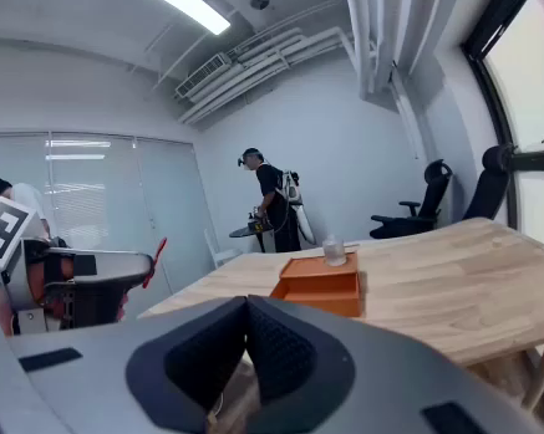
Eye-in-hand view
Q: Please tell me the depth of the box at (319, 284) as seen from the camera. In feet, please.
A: 1.9 feet
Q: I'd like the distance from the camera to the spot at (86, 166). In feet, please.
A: 4.9 feet
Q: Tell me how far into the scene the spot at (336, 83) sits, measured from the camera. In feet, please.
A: 6.9 feet
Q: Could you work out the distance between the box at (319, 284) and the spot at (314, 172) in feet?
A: 6.7 feet
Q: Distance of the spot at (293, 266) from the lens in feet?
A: 2.2 feet
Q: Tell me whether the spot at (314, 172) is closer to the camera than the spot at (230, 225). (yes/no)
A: yes
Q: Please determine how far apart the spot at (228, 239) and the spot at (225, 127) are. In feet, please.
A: 6.2 feet
